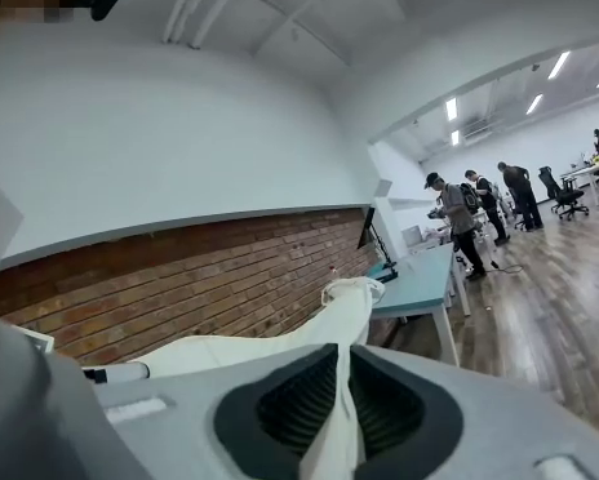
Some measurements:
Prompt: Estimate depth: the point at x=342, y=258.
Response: 162.2 cm.

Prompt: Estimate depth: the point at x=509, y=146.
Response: 269.5 cm.

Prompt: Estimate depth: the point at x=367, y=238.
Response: 126.4 cm.

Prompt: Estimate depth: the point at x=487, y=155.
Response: 311.0 cm.

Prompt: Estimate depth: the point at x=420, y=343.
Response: 138.7 cm.

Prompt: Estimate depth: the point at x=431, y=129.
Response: 345.8 cm.

